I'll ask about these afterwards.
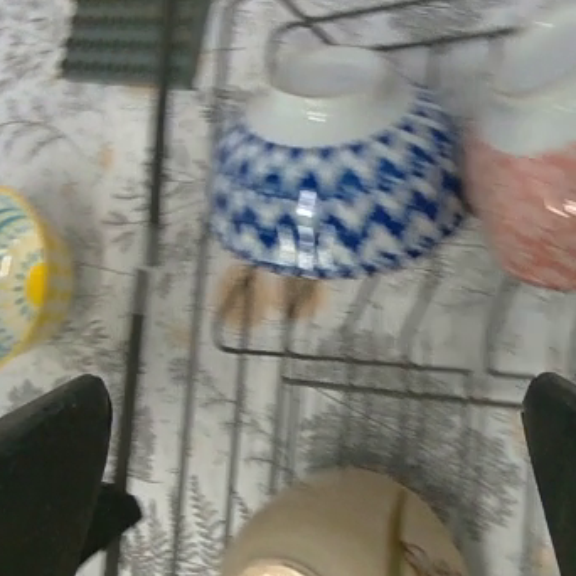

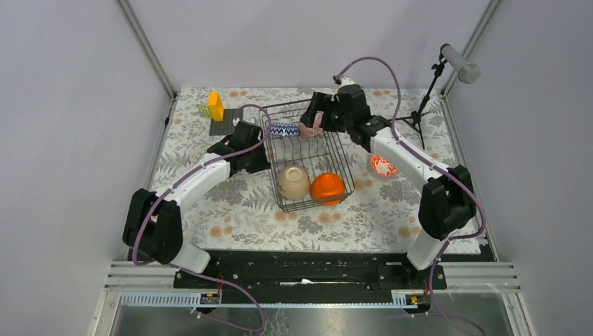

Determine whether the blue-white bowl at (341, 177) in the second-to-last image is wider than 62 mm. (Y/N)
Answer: Y.
